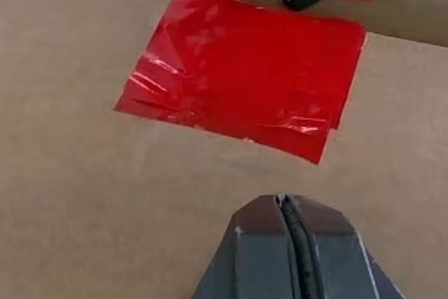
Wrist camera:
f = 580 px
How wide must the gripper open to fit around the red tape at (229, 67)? 4.5 cm.
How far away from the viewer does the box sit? 10.3 cm.
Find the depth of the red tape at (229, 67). 12.5 cm.
